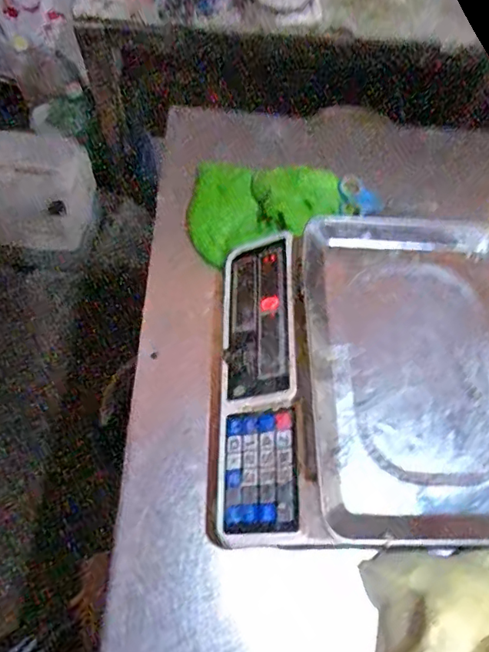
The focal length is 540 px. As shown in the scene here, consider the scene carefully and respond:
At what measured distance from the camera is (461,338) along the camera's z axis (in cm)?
55.3

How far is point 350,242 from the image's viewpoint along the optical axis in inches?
22.64

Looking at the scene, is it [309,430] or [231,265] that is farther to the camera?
[231,265]

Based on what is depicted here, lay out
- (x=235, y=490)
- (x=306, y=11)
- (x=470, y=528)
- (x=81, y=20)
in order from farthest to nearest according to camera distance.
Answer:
(x=306, y=11) > (x=81, y=20) > (x=235, y=490) > (x=470, y=528)

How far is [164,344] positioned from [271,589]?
0.28m

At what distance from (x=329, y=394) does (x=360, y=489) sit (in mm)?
88

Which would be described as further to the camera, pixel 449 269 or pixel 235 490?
pixel 449 269

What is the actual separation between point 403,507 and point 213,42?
2.943 feet

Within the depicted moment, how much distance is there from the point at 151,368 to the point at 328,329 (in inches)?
8.30

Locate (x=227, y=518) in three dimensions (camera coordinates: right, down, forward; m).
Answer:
(-0.015, 0.179, 0.521)

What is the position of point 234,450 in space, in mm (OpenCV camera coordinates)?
(-10, 122, 543)

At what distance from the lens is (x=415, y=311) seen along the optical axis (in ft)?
1.84

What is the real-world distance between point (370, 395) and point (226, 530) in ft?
0.60

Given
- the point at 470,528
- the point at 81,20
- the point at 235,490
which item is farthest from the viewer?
the point at 81,20

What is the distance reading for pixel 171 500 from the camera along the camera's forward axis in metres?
0.56

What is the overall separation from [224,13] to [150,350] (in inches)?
27.63

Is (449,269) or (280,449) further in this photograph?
(449,269)

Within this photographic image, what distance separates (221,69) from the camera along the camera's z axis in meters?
1.04

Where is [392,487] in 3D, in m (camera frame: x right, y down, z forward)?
(0.130, 0.141, 0.483)

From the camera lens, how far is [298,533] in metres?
0.49

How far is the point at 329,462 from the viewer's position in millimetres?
488

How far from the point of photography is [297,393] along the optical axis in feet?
1.74

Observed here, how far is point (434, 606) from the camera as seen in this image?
0.49 m
